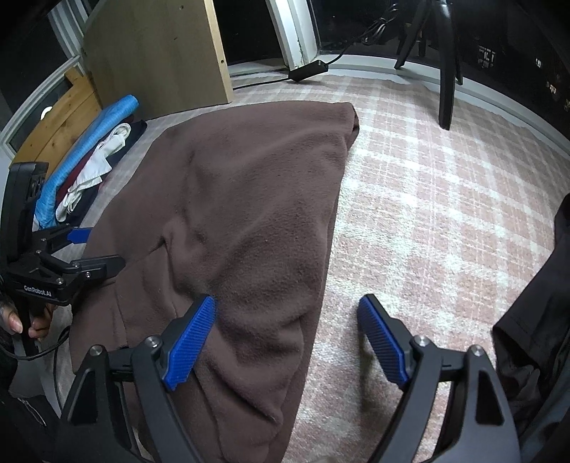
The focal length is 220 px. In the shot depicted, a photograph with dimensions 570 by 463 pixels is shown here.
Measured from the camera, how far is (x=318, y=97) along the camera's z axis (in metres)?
0.243

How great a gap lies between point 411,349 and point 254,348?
0.074 m

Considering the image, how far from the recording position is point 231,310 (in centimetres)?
11.1

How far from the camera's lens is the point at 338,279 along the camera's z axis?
12.9 cm

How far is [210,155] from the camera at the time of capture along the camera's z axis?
6.32 inches

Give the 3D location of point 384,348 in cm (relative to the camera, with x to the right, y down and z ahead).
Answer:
(4.1, 4.6, 7.6)

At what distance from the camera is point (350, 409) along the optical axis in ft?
0.292

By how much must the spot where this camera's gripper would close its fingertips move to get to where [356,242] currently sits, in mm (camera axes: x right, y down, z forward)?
(45, -34, 9)

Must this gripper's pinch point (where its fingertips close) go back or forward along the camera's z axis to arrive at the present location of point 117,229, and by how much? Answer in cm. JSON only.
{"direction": "forward", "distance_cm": 3.3}

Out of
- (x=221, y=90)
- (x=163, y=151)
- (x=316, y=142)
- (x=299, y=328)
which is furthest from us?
(x=221, y=90)

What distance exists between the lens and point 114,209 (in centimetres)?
17.0

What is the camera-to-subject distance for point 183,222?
0.476ft

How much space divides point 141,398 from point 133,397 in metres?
0.110

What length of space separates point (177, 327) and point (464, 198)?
20.8 centimetres

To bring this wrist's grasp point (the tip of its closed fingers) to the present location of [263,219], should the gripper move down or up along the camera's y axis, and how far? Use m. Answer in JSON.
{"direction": "up", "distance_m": 0.047}

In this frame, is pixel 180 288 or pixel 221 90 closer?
pixel 180 288

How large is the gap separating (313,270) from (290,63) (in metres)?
0.355

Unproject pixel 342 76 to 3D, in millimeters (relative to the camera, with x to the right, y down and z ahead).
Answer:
(89, -256, 269)

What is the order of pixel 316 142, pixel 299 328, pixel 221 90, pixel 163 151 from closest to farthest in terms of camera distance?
pixel 299 328
pixel 316 142
pixel 163 151
pixel 221 90

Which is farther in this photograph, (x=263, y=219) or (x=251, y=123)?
(x=251, y=123)

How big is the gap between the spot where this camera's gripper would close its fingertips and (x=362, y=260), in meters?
0.052

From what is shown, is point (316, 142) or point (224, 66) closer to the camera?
point (316, 142)

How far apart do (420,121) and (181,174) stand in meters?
0.252

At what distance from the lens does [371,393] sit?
91mm

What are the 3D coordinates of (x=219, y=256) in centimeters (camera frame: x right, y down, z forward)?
(-3.8, 1.0, 12.3)

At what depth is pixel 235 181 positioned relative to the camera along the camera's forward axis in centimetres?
13.9

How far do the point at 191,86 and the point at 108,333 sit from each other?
37.1 centimetres
